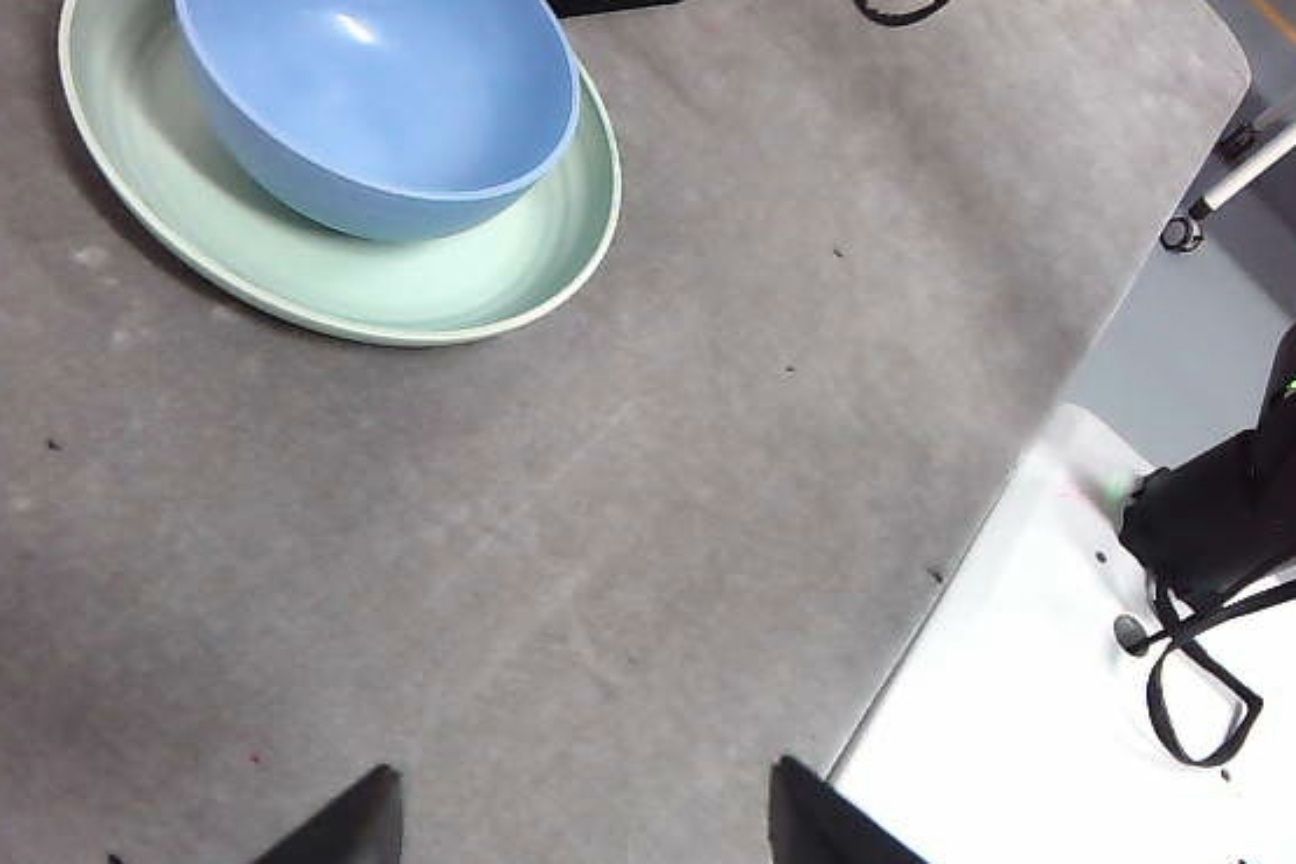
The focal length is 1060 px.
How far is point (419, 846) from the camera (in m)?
0.311
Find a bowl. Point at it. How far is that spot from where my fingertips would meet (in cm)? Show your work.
Where the fingertips would meet: at (598, 793), depth: about 12.3 cm
Bowl: at (379, 96), depth: about 41.6 cm
Ahead = object depth - fingertip depth = 41.6 - 12.3 = 29.3 cm
Right of the fingertips: about -8.3 cm
Down from the fingertips: about -20.2 cm
Total distance = sqrt(ahead^2 + right^2 + down^2) = sqrt(29.3^2 + (-8.3)^2 + (-20.2)^2) = 36.5 cm
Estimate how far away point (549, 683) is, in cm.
35.0
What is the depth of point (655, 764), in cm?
35.4
